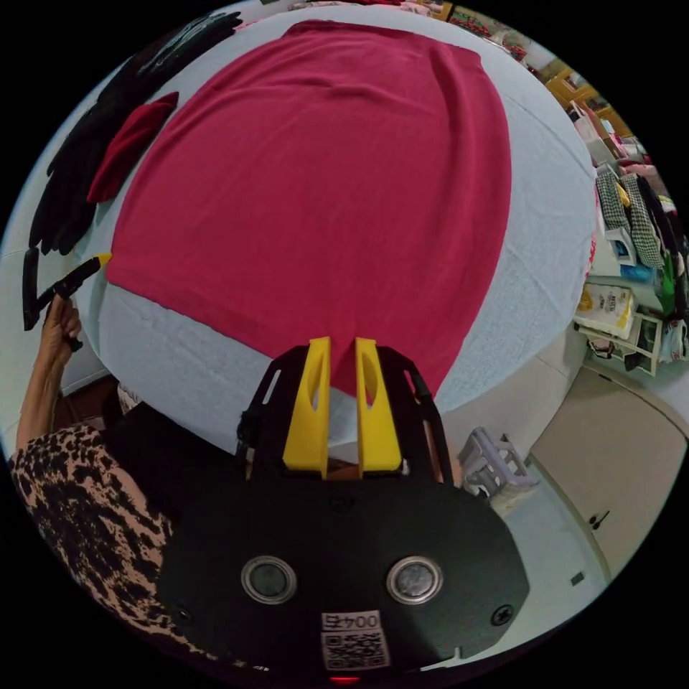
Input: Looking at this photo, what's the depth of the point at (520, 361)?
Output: The point at (520, 361) sits about 220 mm away.
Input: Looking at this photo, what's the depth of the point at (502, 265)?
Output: The point at (502, 265) sits about 182 mm away.
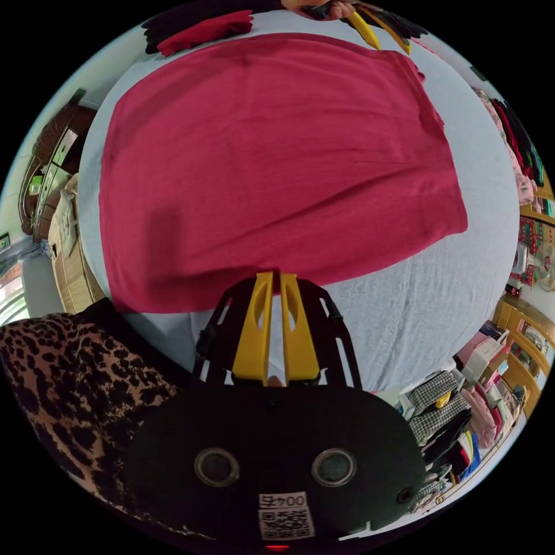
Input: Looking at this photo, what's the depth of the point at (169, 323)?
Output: The point at (169, 323) sits about 317 mm away.
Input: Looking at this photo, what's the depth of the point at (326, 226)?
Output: The point at (326, 226) sits about 224 mm away.
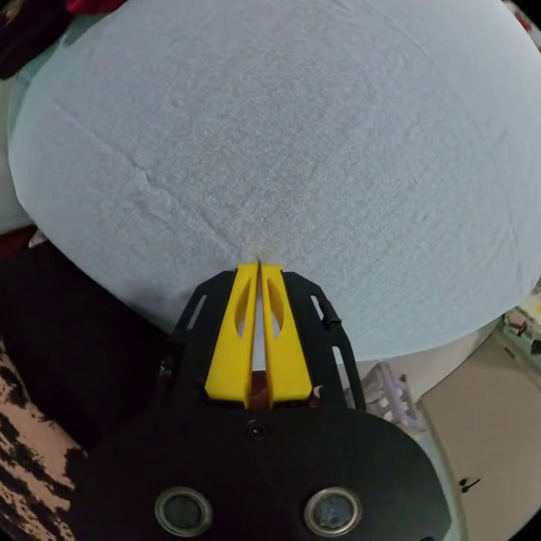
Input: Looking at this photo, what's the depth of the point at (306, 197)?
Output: The point at (306, 197) sits about 205 mm away.
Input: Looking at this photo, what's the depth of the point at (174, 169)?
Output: The point at (174, 169) sits about 195 mm away.
